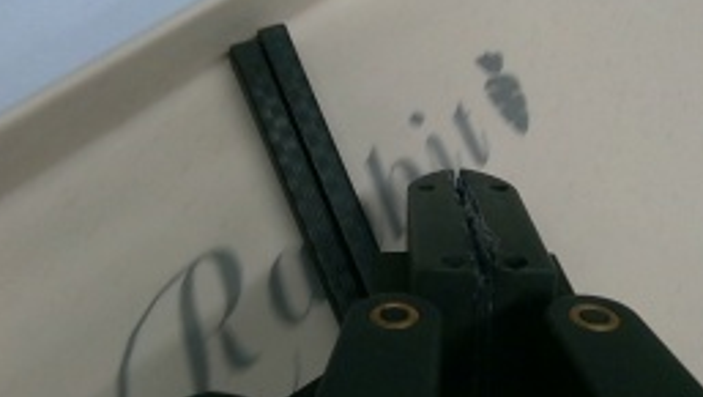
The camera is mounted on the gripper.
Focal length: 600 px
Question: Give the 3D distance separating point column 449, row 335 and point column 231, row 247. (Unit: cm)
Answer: 5.2 cm.

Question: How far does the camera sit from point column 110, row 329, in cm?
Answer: 10.8 cm.

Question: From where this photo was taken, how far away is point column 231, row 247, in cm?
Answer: 11.4 cm.

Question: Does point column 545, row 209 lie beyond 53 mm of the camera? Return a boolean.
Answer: True

